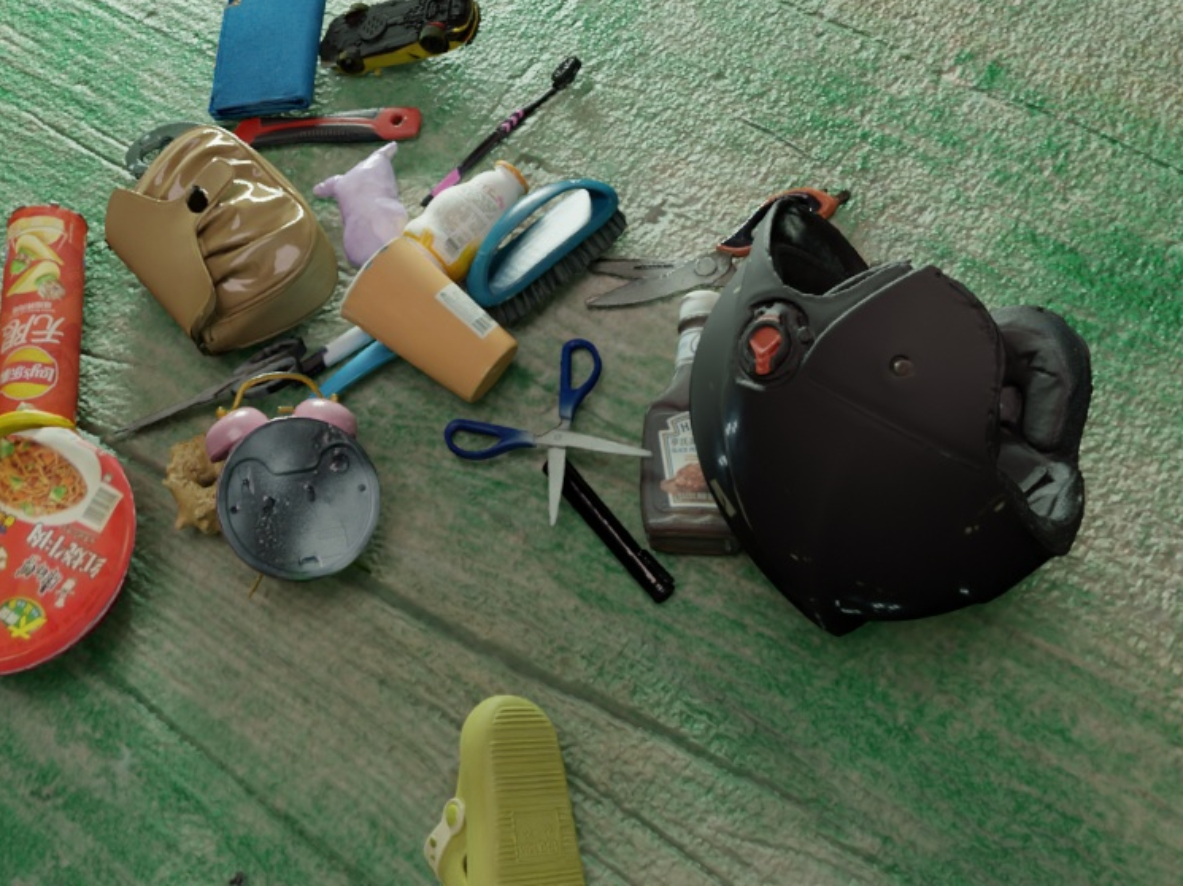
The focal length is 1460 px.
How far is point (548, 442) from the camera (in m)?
1.056
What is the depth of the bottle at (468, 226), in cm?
116.1
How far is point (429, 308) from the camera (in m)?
1.064
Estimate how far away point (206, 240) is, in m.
1.142
